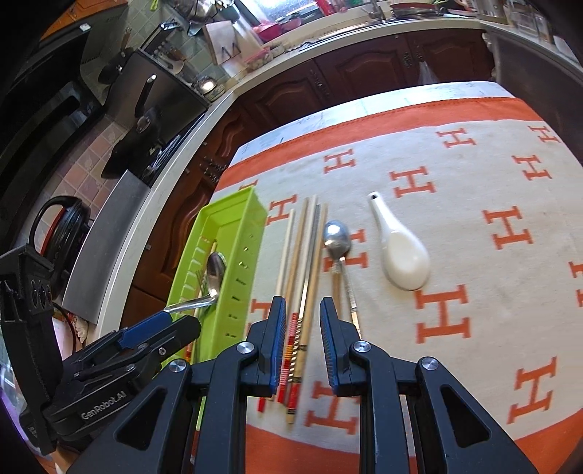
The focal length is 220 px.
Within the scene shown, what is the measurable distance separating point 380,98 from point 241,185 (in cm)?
33.6

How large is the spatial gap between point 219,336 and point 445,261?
0.740ft

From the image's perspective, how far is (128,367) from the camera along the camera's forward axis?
3.12 inches

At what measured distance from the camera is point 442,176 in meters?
0.21

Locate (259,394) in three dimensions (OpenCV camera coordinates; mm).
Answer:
(-15, 51, 67)

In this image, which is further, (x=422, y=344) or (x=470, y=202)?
(x=470, y=202)

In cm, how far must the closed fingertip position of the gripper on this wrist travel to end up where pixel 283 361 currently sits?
9.9

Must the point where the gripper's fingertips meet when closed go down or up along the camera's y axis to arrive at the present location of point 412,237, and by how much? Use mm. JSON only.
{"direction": "up", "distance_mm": 48}

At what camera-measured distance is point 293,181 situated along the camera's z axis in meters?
0.33

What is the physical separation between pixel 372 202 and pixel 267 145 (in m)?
0.33

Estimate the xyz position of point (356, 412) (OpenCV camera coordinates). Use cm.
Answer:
(4.5, 13.2, 14.4)

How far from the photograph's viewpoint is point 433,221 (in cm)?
19.3

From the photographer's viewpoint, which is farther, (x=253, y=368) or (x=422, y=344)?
(x=422, y=344)

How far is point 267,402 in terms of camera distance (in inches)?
7.15

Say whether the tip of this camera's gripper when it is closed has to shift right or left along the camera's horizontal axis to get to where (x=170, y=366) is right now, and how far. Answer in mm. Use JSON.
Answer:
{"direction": "left", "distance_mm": 49}

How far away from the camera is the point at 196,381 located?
0.07 metres

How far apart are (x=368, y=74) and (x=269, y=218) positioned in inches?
30.19

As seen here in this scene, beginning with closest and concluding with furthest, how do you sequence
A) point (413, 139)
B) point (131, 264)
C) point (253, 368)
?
point (253, 368) < point (413, 139) < point (131, 264)

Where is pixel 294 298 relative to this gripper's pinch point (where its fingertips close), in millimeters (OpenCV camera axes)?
(-8, 13, 101)

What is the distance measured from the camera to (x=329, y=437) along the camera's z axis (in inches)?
5.52

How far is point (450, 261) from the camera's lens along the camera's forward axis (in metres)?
0.17

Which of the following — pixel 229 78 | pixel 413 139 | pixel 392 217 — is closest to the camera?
pixel 392 217

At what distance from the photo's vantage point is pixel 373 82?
661mm

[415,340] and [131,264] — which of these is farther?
[131,264]

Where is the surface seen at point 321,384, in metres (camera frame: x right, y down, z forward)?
(0.017, 0.118, 0.171)

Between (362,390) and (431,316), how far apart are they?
0.12 meters

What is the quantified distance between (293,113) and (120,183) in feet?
2.40
